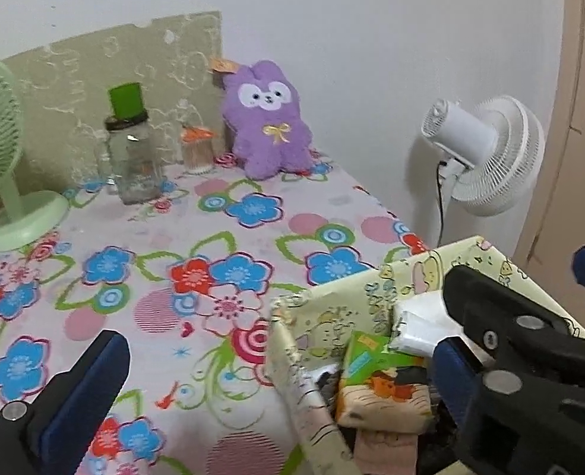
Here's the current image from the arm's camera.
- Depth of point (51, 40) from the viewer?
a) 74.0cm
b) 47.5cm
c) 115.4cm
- b
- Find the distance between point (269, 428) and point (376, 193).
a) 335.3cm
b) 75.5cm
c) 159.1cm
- b
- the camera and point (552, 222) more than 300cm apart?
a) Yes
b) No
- b
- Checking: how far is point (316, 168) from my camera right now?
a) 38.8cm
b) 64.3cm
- b
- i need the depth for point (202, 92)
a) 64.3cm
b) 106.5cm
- a
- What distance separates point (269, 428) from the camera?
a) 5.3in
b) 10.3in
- b
